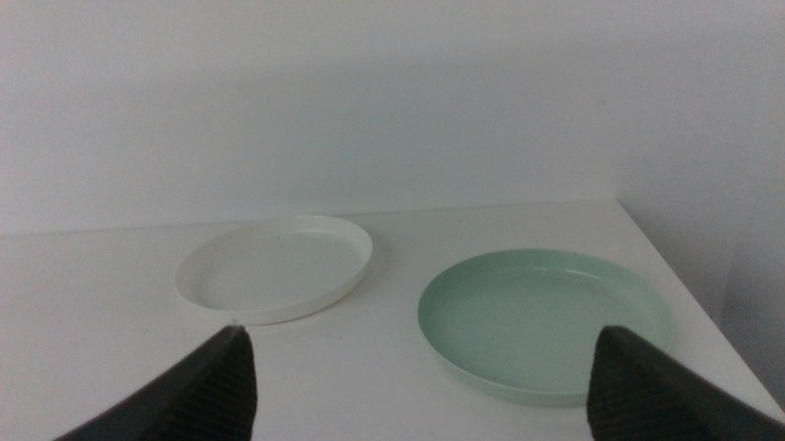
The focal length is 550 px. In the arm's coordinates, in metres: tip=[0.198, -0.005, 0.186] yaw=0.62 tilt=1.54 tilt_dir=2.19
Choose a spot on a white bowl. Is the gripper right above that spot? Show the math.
White bowl: pixel (276, 267)
Where the gripper would land: below the picture
Offset right in the picture ~ -0.134 m
Offset up in the picture ~ 0.392 m
Picture right, in the arm's axes = (cos(yaw), sin(yaw)) = (cos(0.62), sin(0.62)) = (0.814, 0.581)
Picture up, in the arm's axes = (-sin(yaw), cos(yaw)) = (-0.581, 0.814)
Move = offset right * picture right + offset up * picture up = -0.134 * (0.814, 0.581) + 0.392 * (-0.581, 0.814) = (-0.337, 0.241) m
Goal = tip + move = (0.198, -0.005) + (-0.337, 0.241) = (-0.139, 0.236) m
Distance to move = sqrt((-0.337)**2 + 0.241**2) = 0.414 m
Lined up (within 0.02 m)? 0.414 >= 0.02, so no
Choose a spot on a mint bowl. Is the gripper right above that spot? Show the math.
Mint bowl: pixel (546, 319)
Where the gripper would land: below the picture
Offset right in the picture ~ 0.100 m
Offset up in the picture ~ 0.276 m
Picture right, in the arm's axes = (cos(yaw), sin(yaw)) = (cos(0.62), sin(0.62)) = (0.814, 0.581)
Picture up, in the arm's axes = (-sin(yaw), cos(yaw)) = (-0.581, 0.814)
Move = offset right * picture right + offset up * picture up = 0.100 * (0.814, 0.581) + 0.276 * (-0.581, 0.814) = (-0.079, 0.283) m
Goal = tip + move = (0.198, -0.005) + (-0.079, 0.283) = (0.119, 0.278) m
Distance to move = sqrt((-0.079)**2 + 0.283**2) = 0.294 m
Lined up (within 0.02 m)? 0.294 >= 0.02, so no
